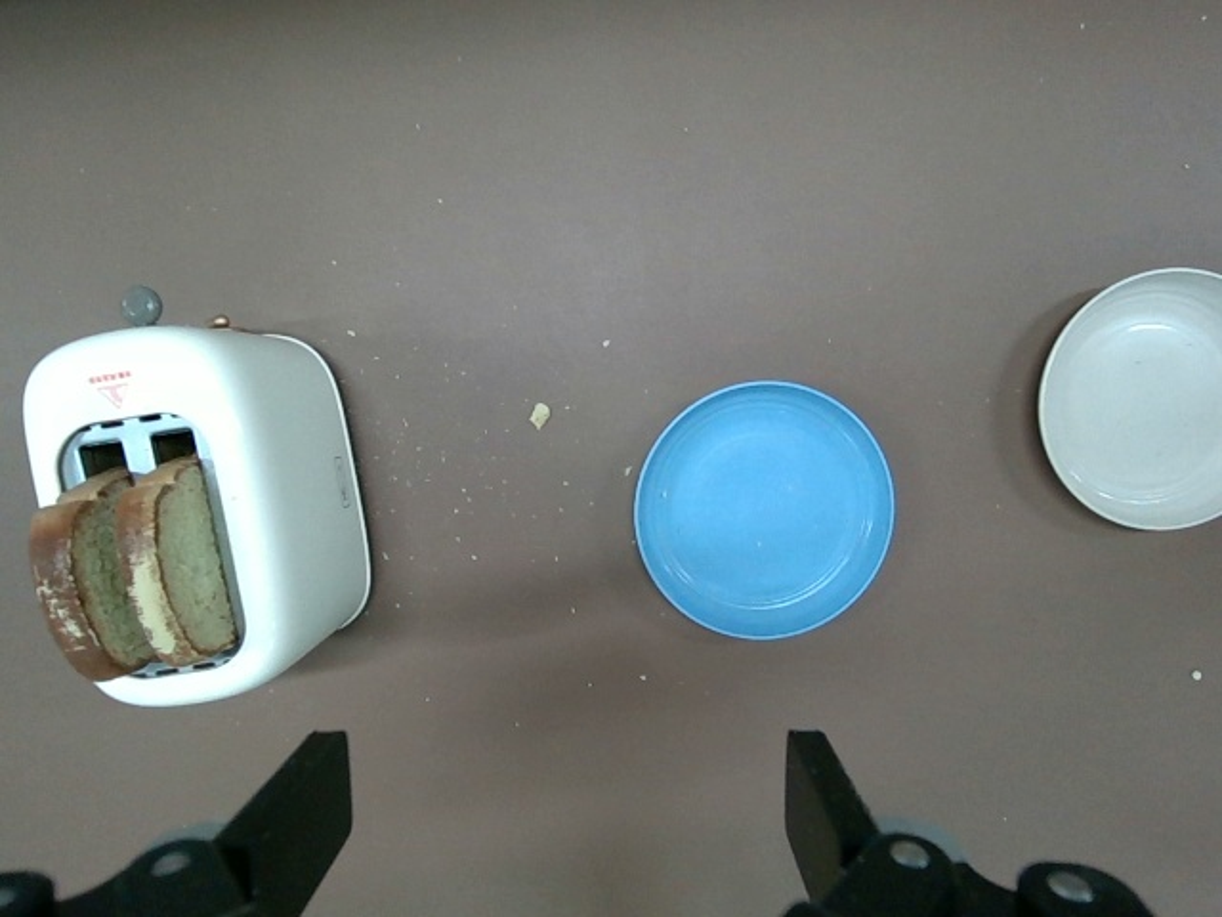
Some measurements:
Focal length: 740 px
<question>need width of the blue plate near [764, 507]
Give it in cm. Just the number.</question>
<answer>19.9</answer>
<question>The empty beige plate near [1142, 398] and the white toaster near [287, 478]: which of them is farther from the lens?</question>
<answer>empty beige plate</answer>
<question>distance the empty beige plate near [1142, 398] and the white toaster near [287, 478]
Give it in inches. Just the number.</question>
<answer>24.6</answer>
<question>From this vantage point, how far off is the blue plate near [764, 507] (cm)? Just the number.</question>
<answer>57.9</answer>
